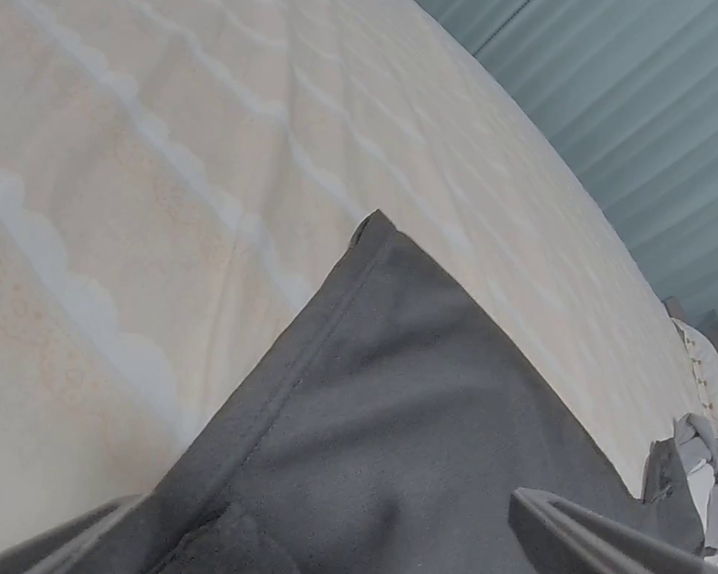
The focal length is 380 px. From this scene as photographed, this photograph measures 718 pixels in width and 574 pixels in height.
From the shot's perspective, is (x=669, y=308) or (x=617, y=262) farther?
(x=669, y=308)

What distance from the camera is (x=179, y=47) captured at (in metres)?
0.205

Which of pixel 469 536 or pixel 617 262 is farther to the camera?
pixel 617 262

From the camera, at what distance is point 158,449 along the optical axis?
0.102 m

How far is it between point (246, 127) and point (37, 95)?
11.0 centimetres

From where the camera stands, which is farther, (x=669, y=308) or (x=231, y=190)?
(x=669, y=308)

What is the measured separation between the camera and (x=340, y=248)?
0.202 metres

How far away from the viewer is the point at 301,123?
238 millimetres

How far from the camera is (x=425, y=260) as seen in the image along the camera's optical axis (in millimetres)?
223

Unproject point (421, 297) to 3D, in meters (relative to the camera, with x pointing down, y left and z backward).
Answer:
(0.005, -0.034, -0.209)

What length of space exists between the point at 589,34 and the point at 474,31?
40.1 cm

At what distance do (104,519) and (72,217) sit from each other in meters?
0.107

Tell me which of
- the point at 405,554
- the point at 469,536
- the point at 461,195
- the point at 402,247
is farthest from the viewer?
the point at 461,195

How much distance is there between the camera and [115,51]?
170mm

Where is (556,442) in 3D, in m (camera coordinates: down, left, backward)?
(0.103, -0.136, -0.232)

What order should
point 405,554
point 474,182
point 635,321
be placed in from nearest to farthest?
point 405,554
point 474,182
point 635,321

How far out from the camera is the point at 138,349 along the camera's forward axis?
0.370 ft

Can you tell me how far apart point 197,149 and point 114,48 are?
9.1 centimetres

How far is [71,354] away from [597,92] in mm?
1586

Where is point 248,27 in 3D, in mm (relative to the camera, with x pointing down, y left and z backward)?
(-215, 86, -273)

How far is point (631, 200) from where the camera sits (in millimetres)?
1315

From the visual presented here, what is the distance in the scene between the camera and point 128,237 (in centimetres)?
12.9

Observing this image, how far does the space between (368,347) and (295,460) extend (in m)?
0.063
